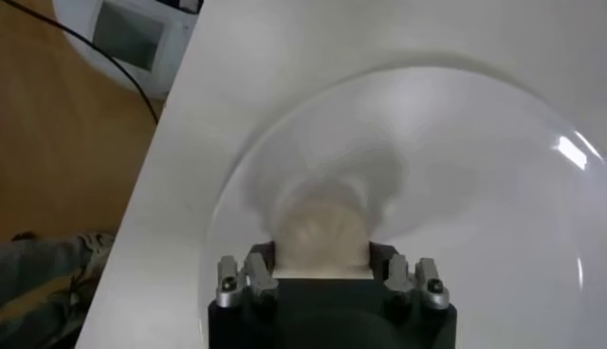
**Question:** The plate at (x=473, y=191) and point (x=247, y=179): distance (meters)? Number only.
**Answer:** 0.169

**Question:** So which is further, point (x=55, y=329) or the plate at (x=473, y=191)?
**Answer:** point (x=55, y=329)

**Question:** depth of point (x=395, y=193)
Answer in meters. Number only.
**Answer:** 0.239

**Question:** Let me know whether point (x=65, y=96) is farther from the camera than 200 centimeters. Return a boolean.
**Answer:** false

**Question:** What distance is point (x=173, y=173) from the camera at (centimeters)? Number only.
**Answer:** 24.7

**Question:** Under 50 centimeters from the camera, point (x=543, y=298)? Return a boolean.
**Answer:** true

